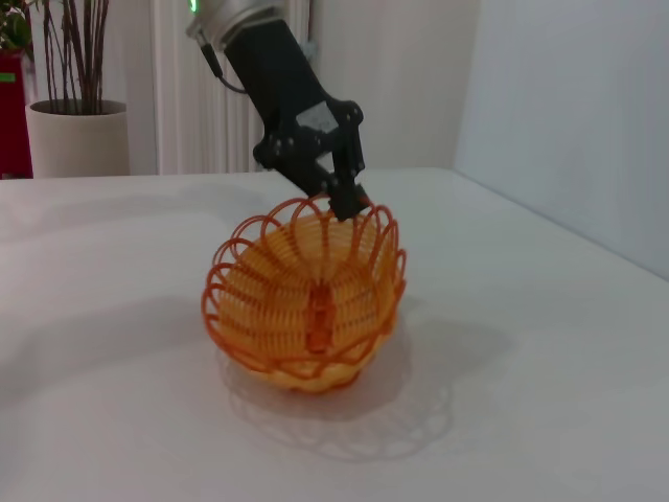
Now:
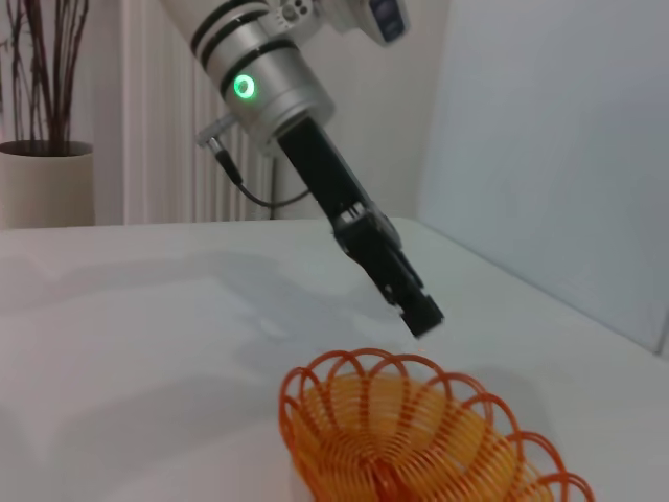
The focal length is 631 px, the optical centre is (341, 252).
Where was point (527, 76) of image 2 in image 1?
[569, 17]
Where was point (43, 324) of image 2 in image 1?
[94, 264]
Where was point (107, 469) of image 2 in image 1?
[164, 392]
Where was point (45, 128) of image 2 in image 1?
[77, 86]
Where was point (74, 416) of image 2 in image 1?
[130, 346]
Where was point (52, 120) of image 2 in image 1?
[84, 79]
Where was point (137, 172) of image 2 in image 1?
[169, 129]
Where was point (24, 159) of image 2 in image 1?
[58, 117]
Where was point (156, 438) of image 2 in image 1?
[208, 366]
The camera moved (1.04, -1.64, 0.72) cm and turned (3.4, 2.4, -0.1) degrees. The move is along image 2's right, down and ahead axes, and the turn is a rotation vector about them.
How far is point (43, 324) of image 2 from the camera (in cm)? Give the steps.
Match in image 1: (94, 264)
Lens distortion: small
With the camera's turn undone = (94, 264) rotated by (-3.4, -2.4, 0.1) degrees = (62, 302)
Parallax in y = 302 - 324 = -22 px
Pixels from centre = 302 - 252 = 50 px
Depth = (focal length * move down - pixels from centre * move ahead) / parallax = (631 * (-1.64) - 50 * 0.72) / (-22) = (-1034.84 - 36) / (-22) = -1070.84 / (-22) = 48.7 cm
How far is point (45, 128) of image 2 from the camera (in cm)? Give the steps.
Match in image 1: (77, 86)
Lens distortion: small
With the camera's turn undone = (77, 86) rotated by (-3.4, -2.4, 0.1) degrees = (50, 122)
Parallax in y = 122 - 128 = -6 px, too small to triangulate
Depth by eye ~ 206.5 cm
